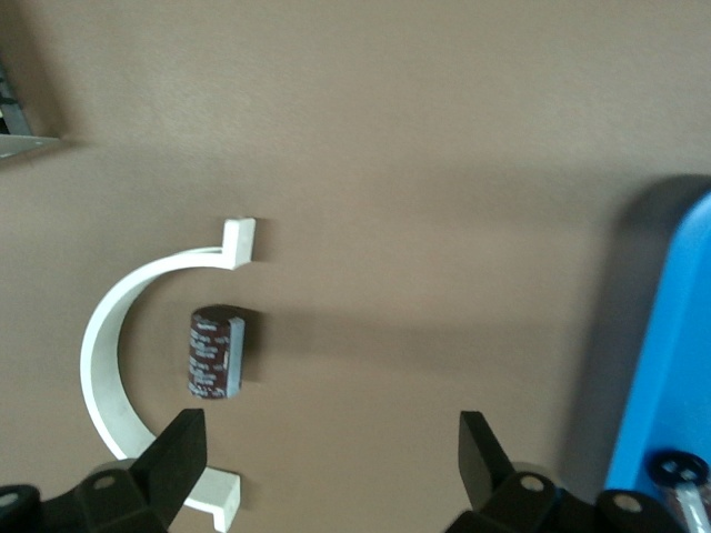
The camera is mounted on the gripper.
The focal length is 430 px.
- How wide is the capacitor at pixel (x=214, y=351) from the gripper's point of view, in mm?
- ~28mm
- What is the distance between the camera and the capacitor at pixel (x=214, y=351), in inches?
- ~9.1in
